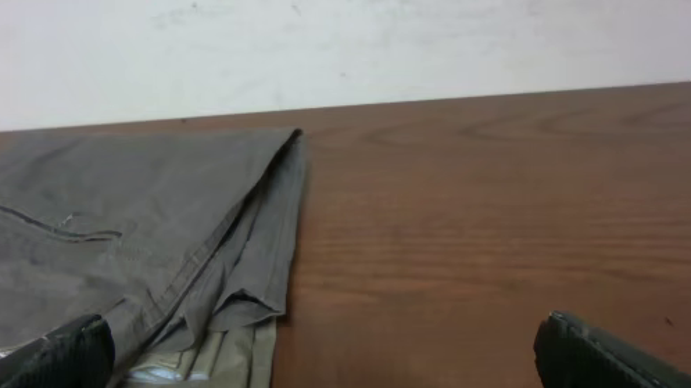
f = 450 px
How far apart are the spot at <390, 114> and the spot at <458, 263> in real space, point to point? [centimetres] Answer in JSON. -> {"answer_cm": 27.7}
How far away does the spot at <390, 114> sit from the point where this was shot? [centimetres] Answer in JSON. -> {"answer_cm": 57.5}
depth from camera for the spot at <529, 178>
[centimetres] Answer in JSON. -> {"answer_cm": 44.0}
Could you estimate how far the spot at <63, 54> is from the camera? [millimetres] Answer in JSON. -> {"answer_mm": 531}
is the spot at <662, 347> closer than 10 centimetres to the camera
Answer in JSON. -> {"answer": false}
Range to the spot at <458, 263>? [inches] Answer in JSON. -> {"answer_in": 13.7}
